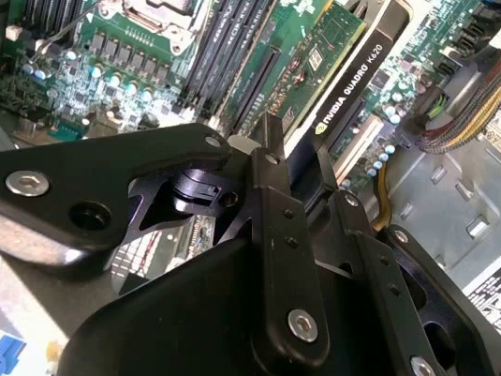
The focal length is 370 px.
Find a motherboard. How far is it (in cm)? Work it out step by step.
Position in the image: (139, 33)
Edge pixels: (3, 62), (451, 62)
Span in the image = 451 − 3 = 448 px
Physical span ≈ 35.3 cm
Distance = focal length × physical span / span in the image = 370 × 35.3 / 448 = 29.2 cm
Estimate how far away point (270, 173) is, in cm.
11.4
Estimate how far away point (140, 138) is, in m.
0.095
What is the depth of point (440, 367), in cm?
6.8
